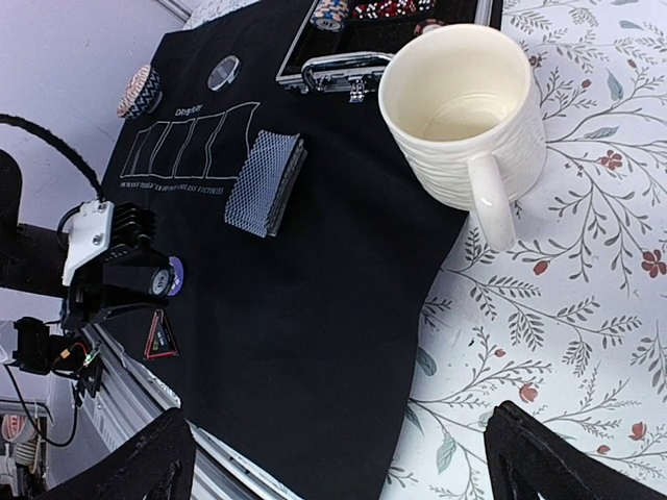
Prompt: Along the viewing direction, how far away is pixel (294, 447)?
Response: Around 256 millimeters.

Prompt: Tell me the distance between pixel (294, 447) and pixel (571, 46).
Response: Around 402 millimeters.

Prompt: Tell me which of pixel (360, 441) and pixel (176, 189) is more distant from the lens.
Response: Pixel (176, 189).

Prompt: From the camera, how far is pixel (571, 46)?
Response: Around 216 millimeters.

